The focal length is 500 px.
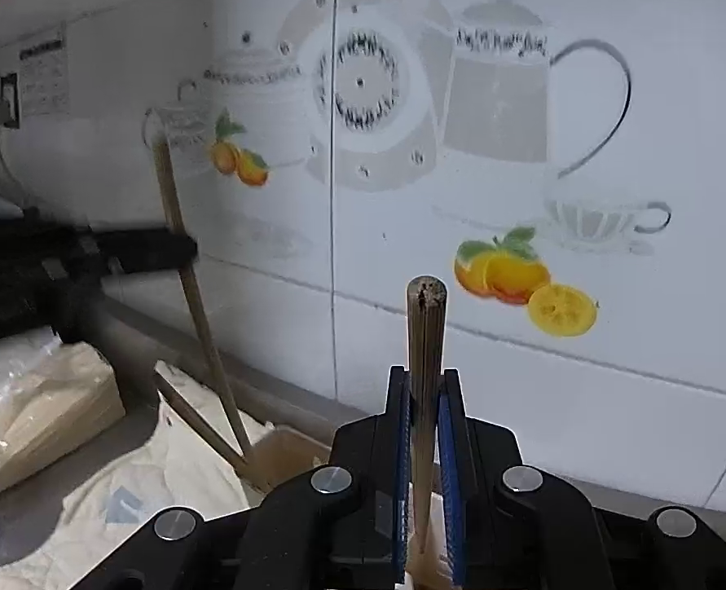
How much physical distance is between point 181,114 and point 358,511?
0.42 meters

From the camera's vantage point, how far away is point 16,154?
65.0 centimetres

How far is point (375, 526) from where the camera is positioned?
0.244ft

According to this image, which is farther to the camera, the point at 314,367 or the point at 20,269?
the point at 314,367

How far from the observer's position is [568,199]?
0.27 meters

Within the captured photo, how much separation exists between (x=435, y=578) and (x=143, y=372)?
0.45 metres

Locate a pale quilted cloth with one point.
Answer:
[36, 584]

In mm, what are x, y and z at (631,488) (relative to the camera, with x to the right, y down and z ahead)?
(203, 155, 328)

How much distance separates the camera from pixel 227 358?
50.2 cm

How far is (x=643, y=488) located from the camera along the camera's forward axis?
1.060ft

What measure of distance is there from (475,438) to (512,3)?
0.25 meters

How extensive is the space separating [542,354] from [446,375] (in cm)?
23.1

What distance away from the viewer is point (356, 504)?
0.08 m

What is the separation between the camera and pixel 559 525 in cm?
6.7

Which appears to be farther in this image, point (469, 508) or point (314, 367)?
point (314, 367)

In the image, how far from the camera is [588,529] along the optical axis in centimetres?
6.4

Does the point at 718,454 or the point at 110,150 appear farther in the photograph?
the point at 110,150

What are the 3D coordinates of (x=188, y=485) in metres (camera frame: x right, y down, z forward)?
(-0.182, 0.196, 0.470)
